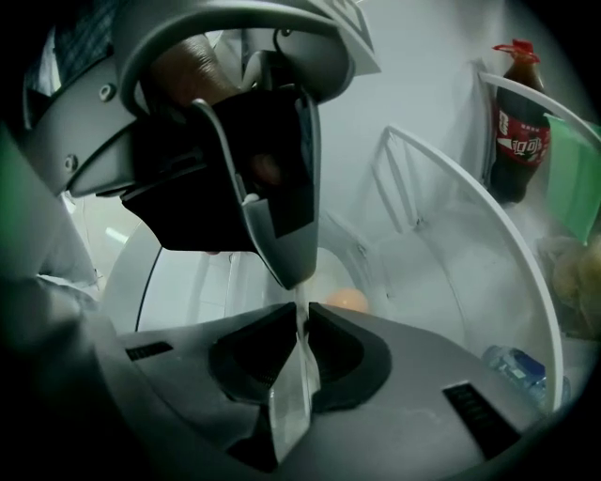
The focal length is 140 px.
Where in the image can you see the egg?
(347, 302)

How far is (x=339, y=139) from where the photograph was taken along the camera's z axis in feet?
0.52

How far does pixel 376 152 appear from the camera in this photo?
0.17 m

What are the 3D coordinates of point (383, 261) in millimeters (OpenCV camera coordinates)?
(217, 64, 344)

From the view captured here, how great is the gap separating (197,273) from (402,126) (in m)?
0.36

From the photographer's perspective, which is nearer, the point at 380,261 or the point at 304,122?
the point at 304,122

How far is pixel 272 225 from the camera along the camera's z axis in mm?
63

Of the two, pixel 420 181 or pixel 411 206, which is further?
pixel 411 206

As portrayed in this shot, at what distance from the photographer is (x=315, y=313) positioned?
7.2cm

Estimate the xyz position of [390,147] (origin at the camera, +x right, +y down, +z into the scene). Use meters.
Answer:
(0.124, -0.125, 0.162)

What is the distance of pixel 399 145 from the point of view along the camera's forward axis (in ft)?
0.51

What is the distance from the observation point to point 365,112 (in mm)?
129

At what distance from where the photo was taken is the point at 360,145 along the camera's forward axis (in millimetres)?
163

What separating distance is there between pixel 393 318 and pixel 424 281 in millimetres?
111

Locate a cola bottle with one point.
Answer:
(516, 123)

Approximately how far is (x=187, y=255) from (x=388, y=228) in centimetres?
41.4

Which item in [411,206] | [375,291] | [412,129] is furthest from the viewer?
[375,291]

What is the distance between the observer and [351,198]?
0.24 meters

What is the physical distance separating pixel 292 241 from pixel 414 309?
1.149ft
